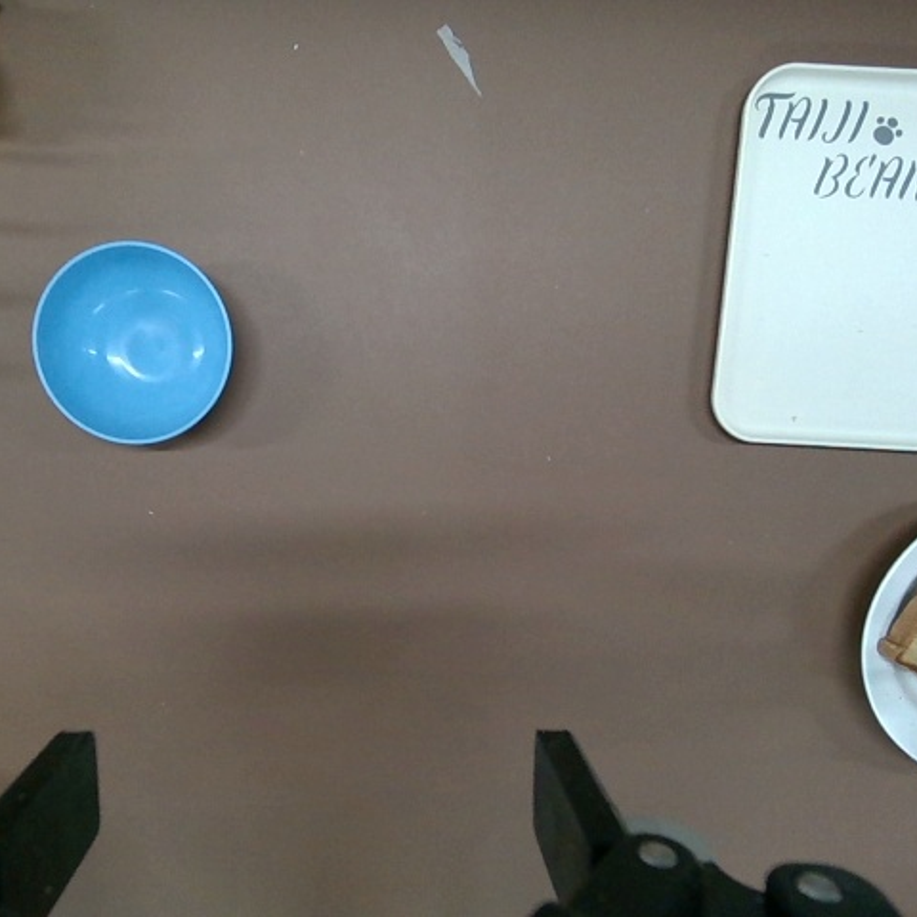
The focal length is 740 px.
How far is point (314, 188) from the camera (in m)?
0.53
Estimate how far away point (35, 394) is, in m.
0.54
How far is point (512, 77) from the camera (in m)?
0.52
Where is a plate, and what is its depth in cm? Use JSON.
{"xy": [845, 314], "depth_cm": 53.4}
